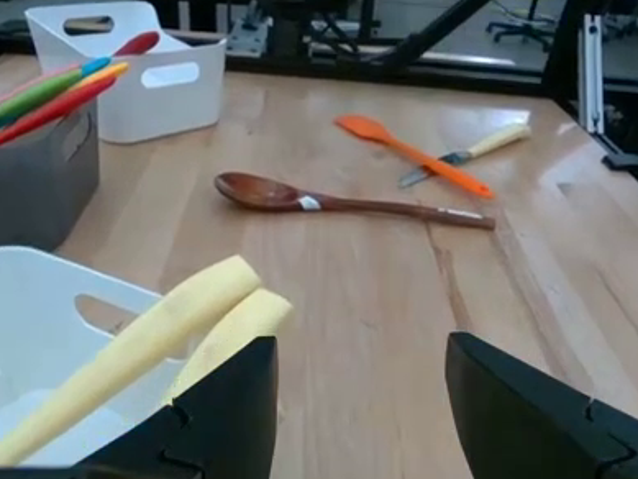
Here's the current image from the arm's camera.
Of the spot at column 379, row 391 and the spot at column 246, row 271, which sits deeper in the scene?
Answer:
spot at column 379, row 391
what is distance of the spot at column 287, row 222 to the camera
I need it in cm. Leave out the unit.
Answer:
40.7
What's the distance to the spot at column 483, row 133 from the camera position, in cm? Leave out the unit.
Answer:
59.6
